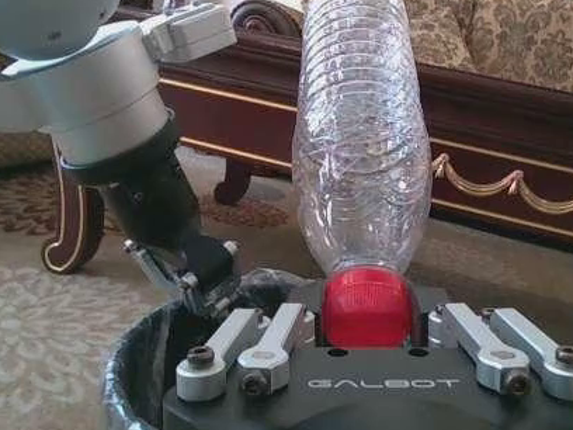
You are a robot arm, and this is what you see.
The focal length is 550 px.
Find the depth of the point at (558, 329).
~121 centimetres

what is the distance from camera to the point at (423, 30) minus the distance to the point at (106, 229)
~93 centimetres

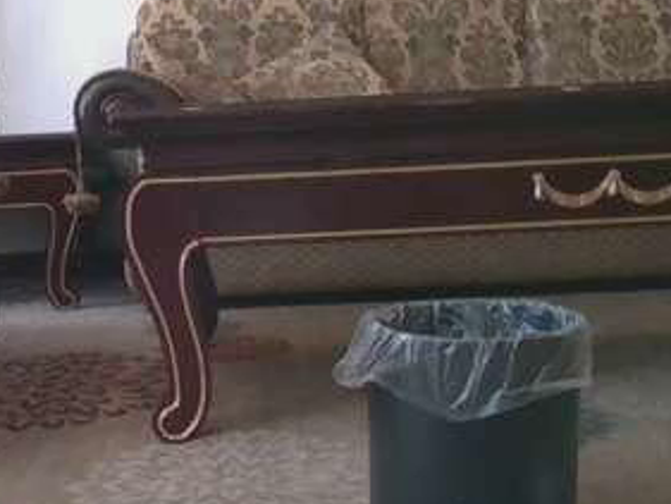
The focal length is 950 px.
Find the depth of the point at (388, 39).
~318 centimetres

what is the distance from camera to the point at (638, 290) minus the distance to the point at (316, 106)
~140 centimetres

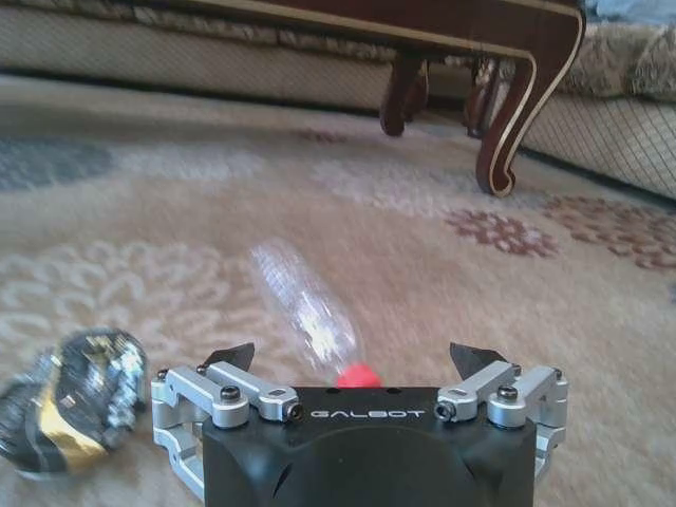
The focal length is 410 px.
Find the depth of the point at (109, 446).
~25 centimetres

